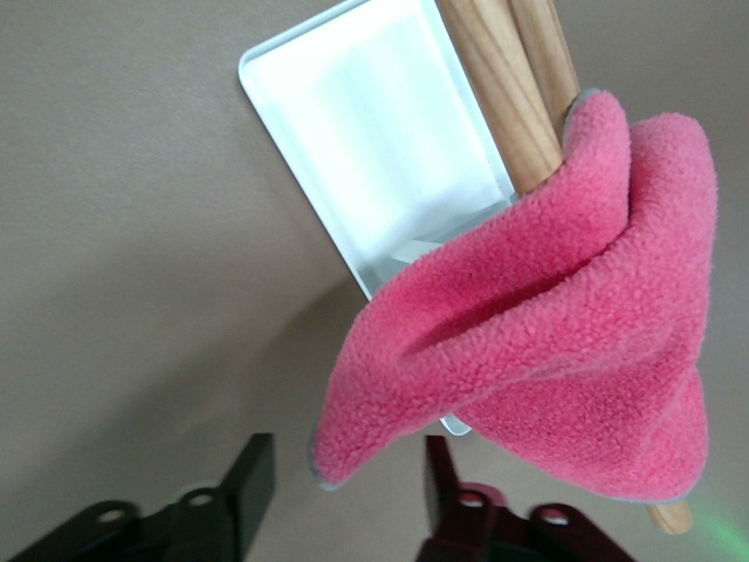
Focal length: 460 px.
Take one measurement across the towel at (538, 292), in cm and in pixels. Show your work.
True size ≈ 8.7 cm
Edges: (384, 285), (707, 301)
Size in the image = √((707 − 384)² + (301 − 285)²) = 323 px
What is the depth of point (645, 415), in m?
0.139
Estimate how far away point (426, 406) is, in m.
0.110
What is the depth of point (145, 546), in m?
0.104
